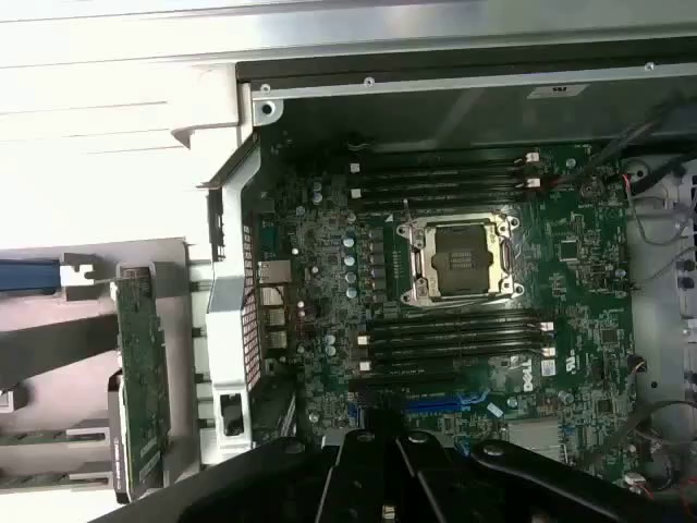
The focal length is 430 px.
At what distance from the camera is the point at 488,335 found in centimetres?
35.3

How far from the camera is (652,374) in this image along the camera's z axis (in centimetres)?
37.5

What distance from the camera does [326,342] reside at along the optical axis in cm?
35.3

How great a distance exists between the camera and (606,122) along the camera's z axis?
0.315 meters

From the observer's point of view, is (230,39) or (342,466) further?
(230,39)

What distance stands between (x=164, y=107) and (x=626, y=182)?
398 millimetres

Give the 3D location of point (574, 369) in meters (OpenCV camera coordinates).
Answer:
(0.191, 0.087, 0.358)

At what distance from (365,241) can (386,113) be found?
0.368 feet

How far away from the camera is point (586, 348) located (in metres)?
0.358

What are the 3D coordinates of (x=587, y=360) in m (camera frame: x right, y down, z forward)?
(0.202, 0.079, 0.358)

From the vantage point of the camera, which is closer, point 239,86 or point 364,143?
point 239,86

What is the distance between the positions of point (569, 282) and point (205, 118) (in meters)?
0.309

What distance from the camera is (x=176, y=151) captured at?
1.222 feet

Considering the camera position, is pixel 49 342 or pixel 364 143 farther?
pixel 364 143

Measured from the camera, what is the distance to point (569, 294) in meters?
0.358

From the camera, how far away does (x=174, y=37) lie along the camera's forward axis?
14.56 inches

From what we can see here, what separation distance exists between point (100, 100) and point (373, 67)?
0.937ft

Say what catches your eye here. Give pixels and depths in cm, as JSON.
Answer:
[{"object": "green motherboard", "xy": [327, 274], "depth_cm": 35.5}, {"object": "empty processor socket", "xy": [456, 263], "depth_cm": 35.4}]
